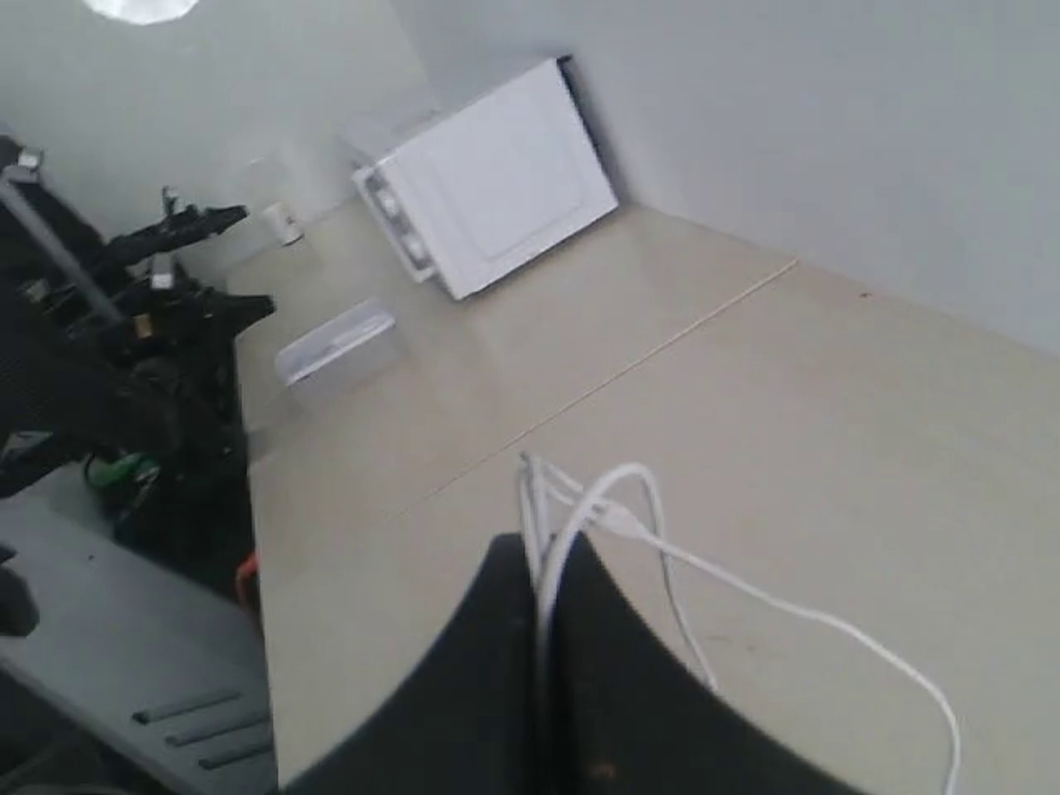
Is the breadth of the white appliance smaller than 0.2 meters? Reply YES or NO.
NO
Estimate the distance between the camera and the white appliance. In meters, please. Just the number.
1.21
